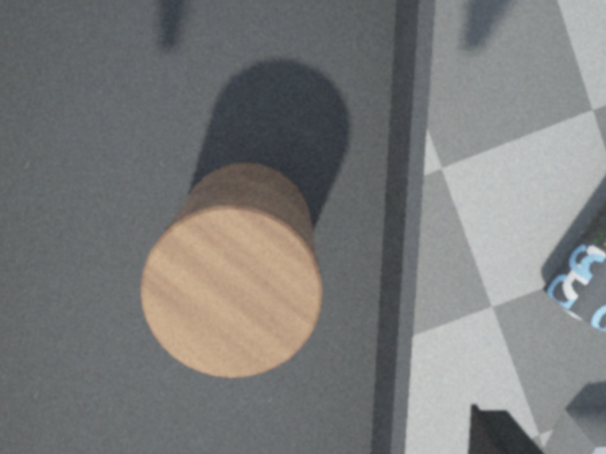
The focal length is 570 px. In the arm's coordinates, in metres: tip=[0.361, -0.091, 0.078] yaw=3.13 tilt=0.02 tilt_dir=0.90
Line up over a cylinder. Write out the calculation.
Cylinder: at (234, 274)
Going straight down, the gripper lands at: (233, 304)
Gap right in the picture: about 0.000 m
Gap up in the picture: about 0.007 m
Picture right, in the arm's axes = (cos(yaw), sin(yaw)) = (cos(3.13), sin(3.13)) = (-1.000, 0.012)
Picture up, in the arm's axes = (-sin(yaw), cos(yaw)) = (-0.012, -1.000)
Move = gap right * picture right + gap up * picture up = 0.000 * (-1.000, 0.012) + 0.007 * (-0.012, -1.000) = (0.000, -0.007) m
New position = tip + move = (0.361, -0.091) + (0.000, -0.007) = (0.361, -0.098) m
Length of the move = sqrt(0.000^2 + (-0.007)^2) = 0.007 m
Lined up before moving (within 0.02 m)? 0.007 < 0.02, so yes
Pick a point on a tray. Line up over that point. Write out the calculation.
Tray: at (117, 93)
Going straight down, the gripper lands at: (233, 304)
Gap right in the picture: about -0.042 m
Gap up in the picture: about 0.045 m
Picture right, in the arm's axes = (cos(yaw), sin(yaw)) = (cos(3.13), sin(3.13)) = (-1.000, 0.012)
Picture up, in the arm's axes = (-sin(yaw), cos(yaw)) = (-0.012, -1.000)
Move = gap right * picture right + gap up * picture up = -0.042 * (-1.000, 0.012) + 0.045 * (-0.012, -1.000) = (0.041, -0.046) m
New position = tip + move = (0.361, -0.091) + (0.041, -0.046) = (0.402, -0.137) m
Length of the move = sqrt(0.041^2 + (-0.046)^2) = 0.062 m
Lined up before moving (within 0.02 m)? 0.062 >= 0.02, so no
